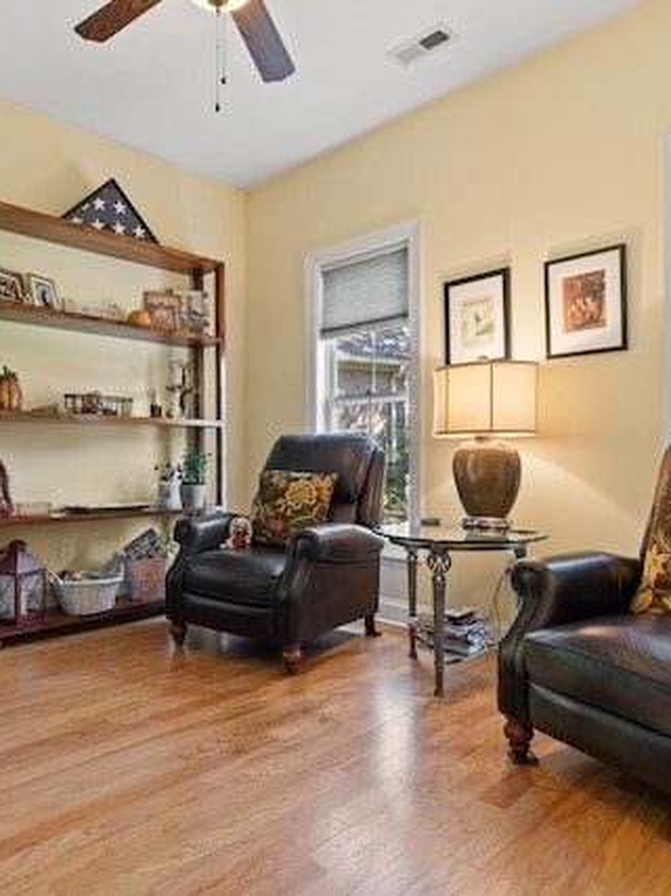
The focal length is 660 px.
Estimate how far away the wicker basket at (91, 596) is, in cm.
346.5
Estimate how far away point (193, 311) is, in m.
4.117
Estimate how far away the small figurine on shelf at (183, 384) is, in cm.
421.1
